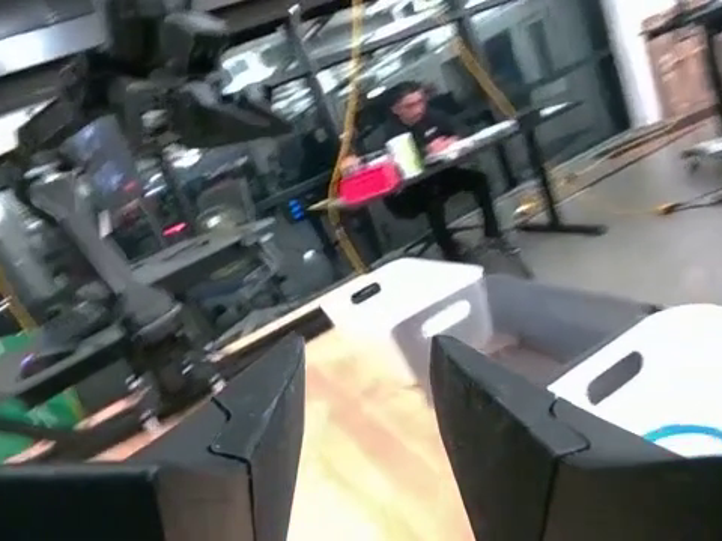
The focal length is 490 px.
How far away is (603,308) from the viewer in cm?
40.3

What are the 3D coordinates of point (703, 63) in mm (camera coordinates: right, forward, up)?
(2384, 3537, 1447)

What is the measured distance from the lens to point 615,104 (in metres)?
4.531

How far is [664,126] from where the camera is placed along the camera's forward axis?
14.122 ft

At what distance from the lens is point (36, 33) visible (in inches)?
121.25

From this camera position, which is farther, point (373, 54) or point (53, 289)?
point (373, 54)

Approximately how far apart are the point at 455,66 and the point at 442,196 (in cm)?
127.8

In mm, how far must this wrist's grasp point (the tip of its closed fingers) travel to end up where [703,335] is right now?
313

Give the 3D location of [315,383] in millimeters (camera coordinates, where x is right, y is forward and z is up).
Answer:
(-60, 623, -147)

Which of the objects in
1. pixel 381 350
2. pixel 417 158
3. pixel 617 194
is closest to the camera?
pixel 381 350

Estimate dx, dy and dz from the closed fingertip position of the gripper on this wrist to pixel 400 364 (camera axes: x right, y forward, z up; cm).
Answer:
(3.8, 40.7, -8.1)

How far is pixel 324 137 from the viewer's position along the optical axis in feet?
12.974

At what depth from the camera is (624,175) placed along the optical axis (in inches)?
160.48

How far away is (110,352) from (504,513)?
1.153 metres

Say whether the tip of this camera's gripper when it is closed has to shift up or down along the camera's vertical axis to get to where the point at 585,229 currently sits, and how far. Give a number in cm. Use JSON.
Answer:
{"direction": "up", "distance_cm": 28.4}

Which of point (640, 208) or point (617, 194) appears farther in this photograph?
point (617, 194)

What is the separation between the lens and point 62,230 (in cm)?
66.3

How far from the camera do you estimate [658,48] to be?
4032mm

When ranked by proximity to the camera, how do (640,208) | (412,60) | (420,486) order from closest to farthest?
1. (420,486)
2. (640,208)
3. (412,60)

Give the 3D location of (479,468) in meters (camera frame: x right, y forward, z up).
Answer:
(0.019, 0.082, -0.033)

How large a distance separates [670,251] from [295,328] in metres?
2.407

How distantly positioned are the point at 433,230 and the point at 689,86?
241.3cm

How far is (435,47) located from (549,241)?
187.4 cm

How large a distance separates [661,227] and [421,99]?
160.4cm

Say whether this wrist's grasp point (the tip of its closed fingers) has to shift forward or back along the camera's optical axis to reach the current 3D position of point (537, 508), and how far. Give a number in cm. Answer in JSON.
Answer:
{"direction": "back", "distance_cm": 4.5}

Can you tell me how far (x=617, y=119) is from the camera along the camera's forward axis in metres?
4.566

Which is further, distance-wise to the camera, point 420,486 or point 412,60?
point 412,60
